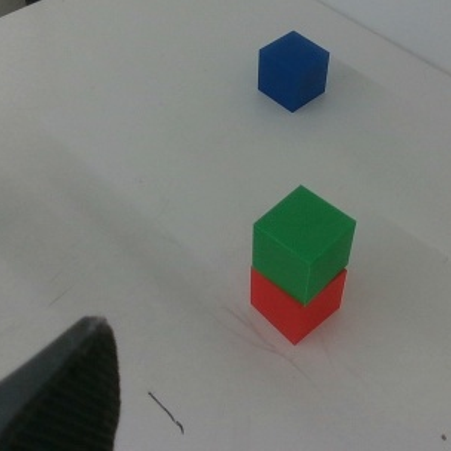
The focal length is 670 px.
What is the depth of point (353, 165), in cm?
62.7
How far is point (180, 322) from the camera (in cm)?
51.2
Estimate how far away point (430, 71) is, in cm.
72.4
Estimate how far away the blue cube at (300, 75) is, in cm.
70.6
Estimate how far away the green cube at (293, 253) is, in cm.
47.3
